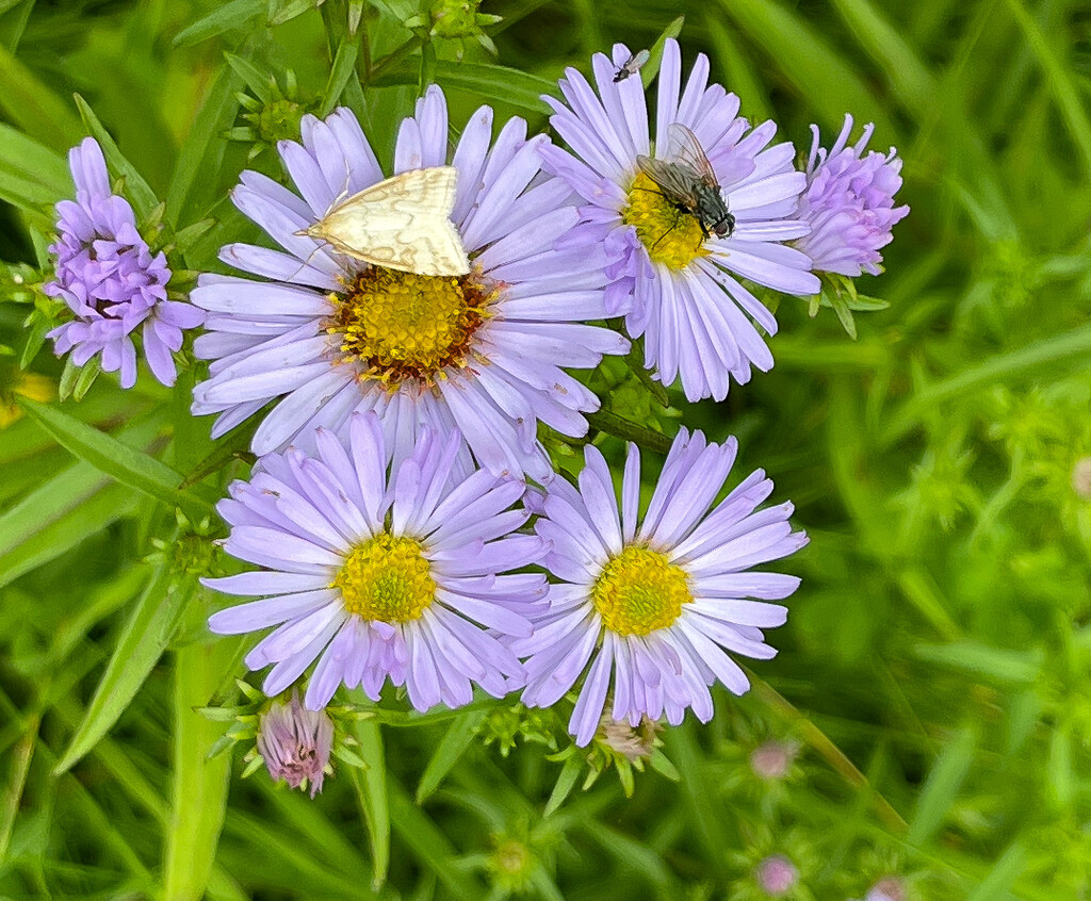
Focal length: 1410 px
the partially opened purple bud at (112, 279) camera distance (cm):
10.0
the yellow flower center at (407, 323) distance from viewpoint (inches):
4.5
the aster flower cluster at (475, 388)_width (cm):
6.2
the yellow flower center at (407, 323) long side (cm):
1.3
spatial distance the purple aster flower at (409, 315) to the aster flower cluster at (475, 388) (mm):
8
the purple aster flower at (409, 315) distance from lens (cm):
11.3
